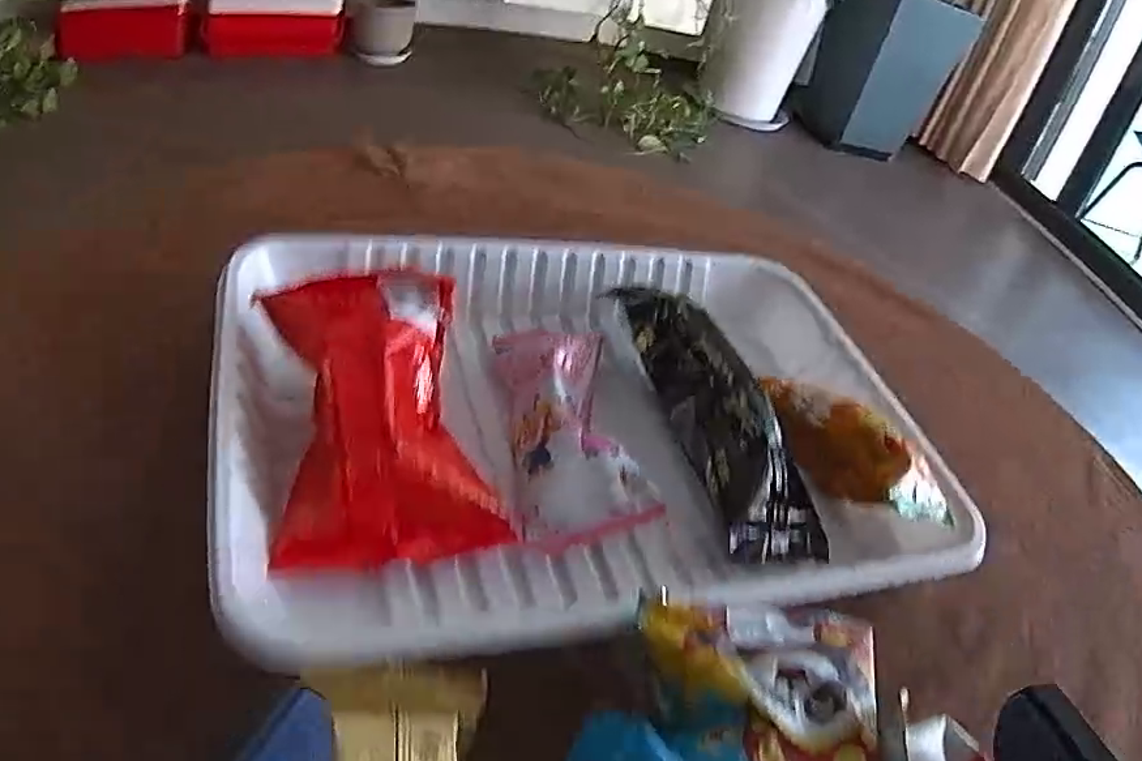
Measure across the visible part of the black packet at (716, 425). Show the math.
True size: about 4.1 cm
Opposite edges: (676, 444), (770, 402)
Size in the image = sqrt((770 - 676)^2 + (444 - 402)^2) = 103 px
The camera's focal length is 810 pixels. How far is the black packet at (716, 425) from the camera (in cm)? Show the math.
Distance = focal length * true size / size in the image = 810 * 4.1 / 103 = 32.2 cm
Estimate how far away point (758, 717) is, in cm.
20.7
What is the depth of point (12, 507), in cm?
21.3
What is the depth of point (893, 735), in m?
0.22
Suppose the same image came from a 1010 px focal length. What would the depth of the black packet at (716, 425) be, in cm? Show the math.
Distance = focal length * true size / size in the image = 1010 * 4.1 / 103 = 40.2 cm
